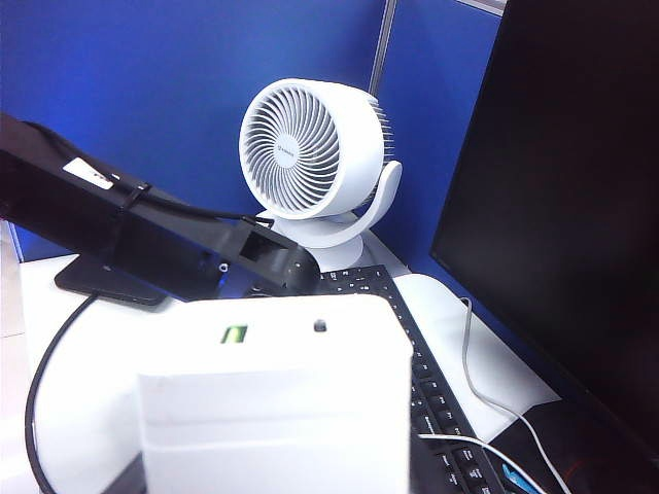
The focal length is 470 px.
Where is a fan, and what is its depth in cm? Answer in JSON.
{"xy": [316, 144], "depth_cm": 62.8}
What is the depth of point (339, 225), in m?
0.78
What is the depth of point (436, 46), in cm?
71.1
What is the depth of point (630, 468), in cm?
51.9
